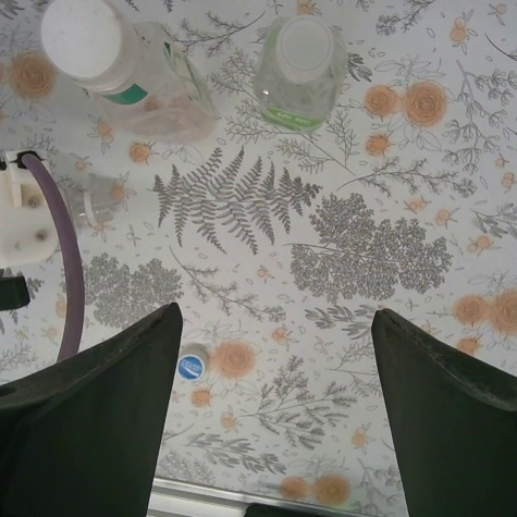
Prompt: Suppose the photo is turned upside down. Does the white cap @ [88, 38] end up nearer the bottom than the loose blue cap @ [192, 365]?
Response: yes

Prompt: Using a camera frame where z increases straight out from the lens, is the z value of the loose blue cap @ [192, 365] smaller than that of the white cap @ [88, 38]?
Response: no

Prompt: Would a rightward sideways sweep of the gripper, in the camera's view, be the direction that could clip the white cap @ [88, 38]?
Response: no

Prompt: With pixel rows counted downward from the top edge, which has the larger row number, the white cap @ [88, 38] or the loose blue cap @ [192, 365]?
Response: the loose blue cap

